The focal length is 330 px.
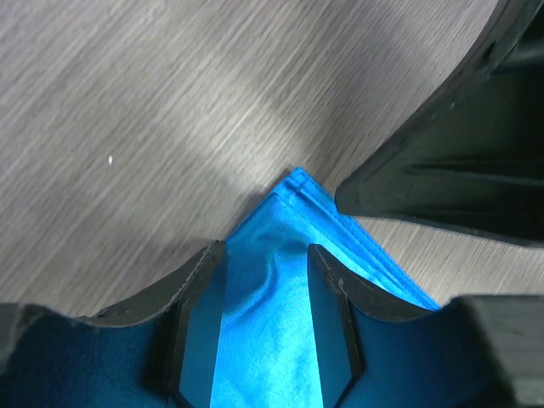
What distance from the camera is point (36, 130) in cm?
12.7

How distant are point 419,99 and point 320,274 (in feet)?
0.44

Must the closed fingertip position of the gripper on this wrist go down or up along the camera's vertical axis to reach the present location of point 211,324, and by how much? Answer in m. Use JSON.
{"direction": "down", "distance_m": 0.022}

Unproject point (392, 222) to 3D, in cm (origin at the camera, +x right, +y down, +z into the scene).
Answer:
(6.8, 0.9, 18.9)

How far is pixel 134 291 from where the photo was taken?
0.474ft

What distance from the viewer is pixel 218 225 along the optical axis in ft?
0.51

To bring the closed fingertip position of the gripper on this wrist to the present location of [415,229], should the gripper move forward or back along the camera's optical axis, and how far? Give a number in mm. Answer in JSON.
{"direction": "forward", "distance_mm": 45}

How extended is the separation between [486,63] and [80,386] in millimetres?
121

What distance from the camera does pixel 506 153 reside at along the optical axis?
0.11m

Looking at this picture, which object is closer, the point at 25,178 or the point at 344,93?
the point at 25,178

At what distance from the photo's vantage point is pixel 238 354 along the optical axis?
158mm

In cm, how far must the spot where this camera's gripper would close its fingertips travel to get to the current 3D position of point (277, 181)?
3.3

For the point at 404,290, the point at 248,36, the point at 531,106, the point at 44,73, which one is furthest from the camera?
the point at 404,290

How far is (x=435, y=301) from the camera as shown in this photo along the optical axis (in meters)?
0.20

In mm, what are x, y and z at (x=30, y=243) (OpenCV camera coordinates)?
(-95, 15, 130)

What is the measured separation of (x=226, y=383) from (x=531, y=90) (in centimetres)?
16.5

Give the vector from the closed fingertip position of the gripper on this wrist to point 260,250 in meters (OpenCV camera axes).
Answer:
(-0.003, 0.003, 0.010)

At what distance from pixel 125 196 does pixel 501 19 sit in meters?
0.15

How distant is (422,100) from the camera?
18.9cm

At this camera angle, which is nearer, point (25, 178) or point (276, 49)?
point (25, 178)

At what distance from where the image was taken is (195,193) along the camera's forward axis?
0.492 feet

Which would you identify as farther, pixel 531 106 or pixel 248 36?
pixel 248 36

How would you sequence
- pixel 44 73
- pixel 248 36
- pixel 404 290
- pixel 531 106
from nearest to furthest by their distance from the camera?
pixel 531 106
pixel 44 73
pixel 248 36
pixel 404 290

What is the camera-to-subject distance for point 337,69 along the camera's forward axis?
0.554 feet

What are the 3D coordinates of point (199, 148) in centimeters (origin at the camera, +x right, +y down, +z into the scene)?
(-3.3, -2.6, 14.9)

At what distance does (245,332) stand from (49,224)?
0.10 meters

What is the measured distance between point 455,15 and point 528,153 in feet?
0.41
